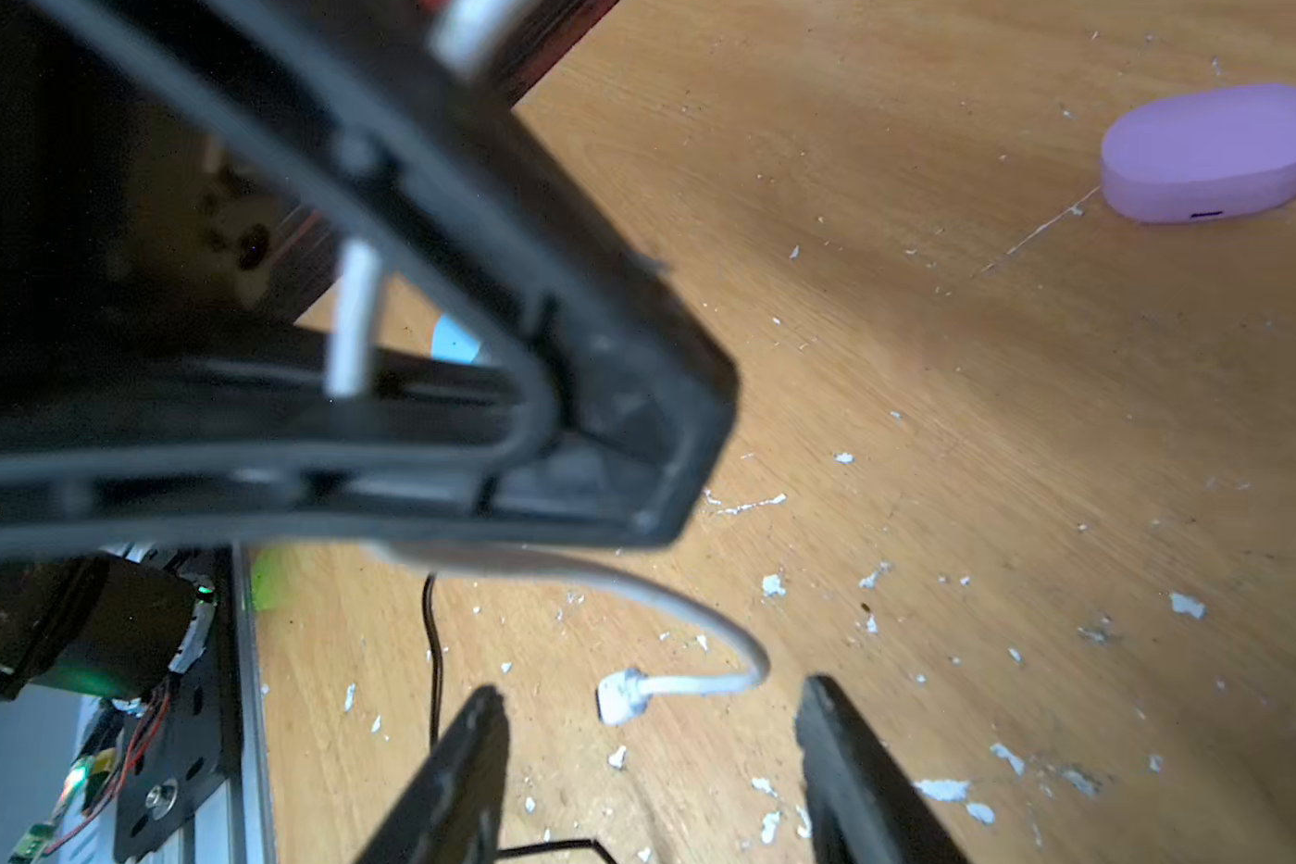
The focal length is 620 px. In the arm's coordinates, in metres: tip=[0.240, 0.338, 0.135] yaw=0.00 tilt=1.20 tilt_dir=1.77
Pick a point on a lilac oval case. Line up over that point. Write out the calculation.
Lilac oval case: pixel (1202, 157)
Spot straight below the gripper: (840, 809)
Gap right in the image ≈ 0.160 m
Gap up in the image ≈ 0.162 m
Image right, in the arm's axes = (cos(yaw), sin(yaw)) = (cos(0.00), sin(0.00)) = (1.000, 0.000)
Image up, in the arm's axes = (-sin(yaw), cos(yaw)) = (0.000, 1.000)
Move = gap right · image right + gap up · image up = 0.160 · (1.000, 0.000) + 0.162 · (0.000, 1.000) = (0.160, 0.162) m
Target = tip + move = (0.240, 0.338) + (0.160, 0.162) = (0.400, 0.500) m
Distance to move = √(0.160² + 0.162²) = 0.228 m
Lined up before the move (within 0.02 m)? 0.228 ≥ 0.02, so no
